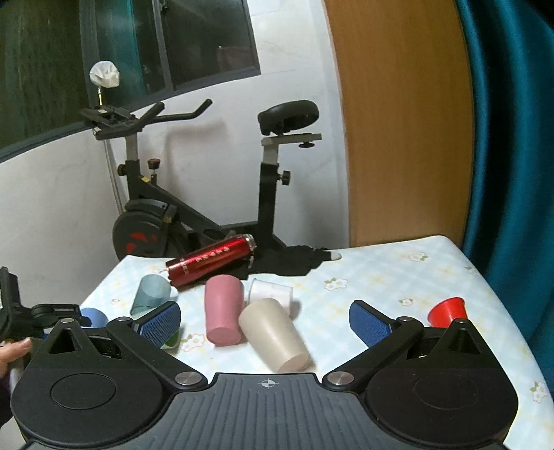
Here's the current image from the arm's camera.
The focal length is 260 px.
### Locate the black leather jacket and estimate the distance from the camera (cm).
No black leather jacket in view, so I can't say.

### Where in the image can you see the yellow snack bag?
There isn't a yellow snack bag in this view.

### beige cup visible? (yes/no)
yes

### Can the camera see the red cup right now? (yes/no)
yes

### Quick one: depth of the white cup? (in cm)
40.1 cm

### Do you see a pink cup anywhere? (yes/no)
yes

